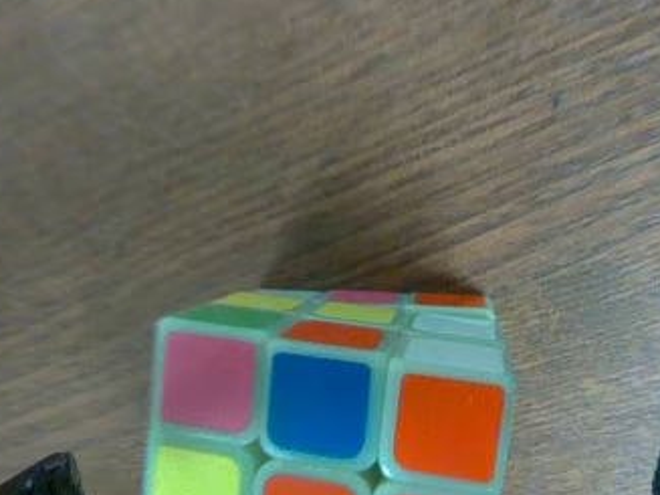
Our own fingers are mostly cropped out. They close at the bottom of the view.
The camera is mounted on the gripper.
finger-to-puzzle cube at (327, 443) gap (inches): 0.3
